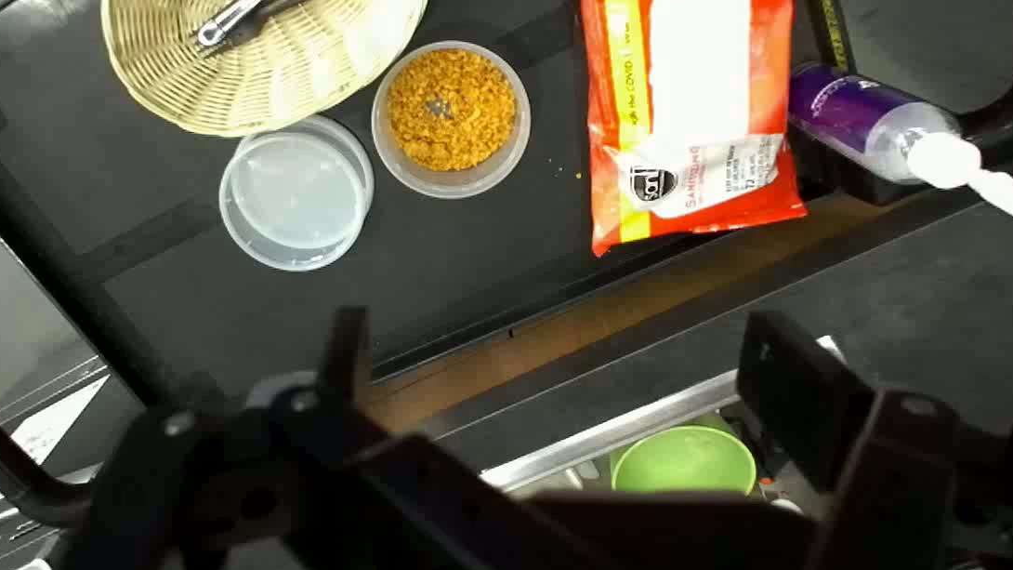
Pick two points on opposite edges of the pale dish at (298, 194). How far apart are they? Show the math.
Physical span: about 13.4 cm
Edge pixels: (223, 222), (373, 174)
Apparent span = sqrt((373 - 223)^2 + (222 - 174)^2) = 157 px
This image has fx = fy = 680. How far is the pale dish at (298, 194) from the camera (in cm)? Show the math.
Depth = focal length * physical span / apparent span = 680 * 13.4 / 157 = 58.0 cm
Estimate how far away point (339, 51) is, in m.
0.506
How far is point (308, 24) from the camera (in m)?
0.512
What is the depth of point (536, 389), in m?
0.576
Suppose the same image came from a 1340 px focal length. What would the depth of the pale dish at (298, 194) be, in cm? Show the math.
Depth = focal length * physical span / apparent span = 1340 * 13.4 / 157 = 114.4 cm
